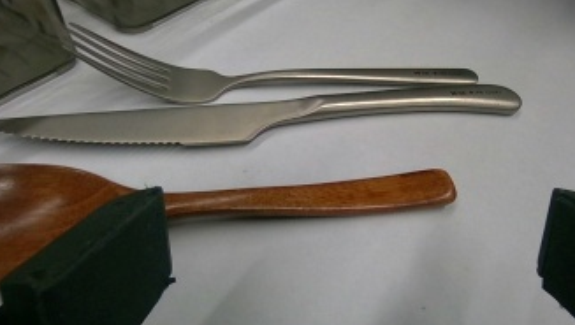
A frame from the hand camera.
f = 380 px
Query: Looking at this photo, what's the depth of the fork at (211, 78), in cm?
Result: 18
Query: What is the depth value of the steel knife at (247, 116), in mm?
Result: 162
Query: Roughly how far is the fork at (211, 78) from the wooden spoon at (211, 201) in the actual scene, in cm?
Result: 8
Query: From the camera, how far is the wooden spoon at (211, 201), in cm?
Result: 13
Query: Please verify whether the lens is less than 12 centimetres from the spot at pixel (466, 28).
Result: no
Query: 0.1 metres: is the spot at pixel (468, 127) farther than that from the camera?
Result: yes
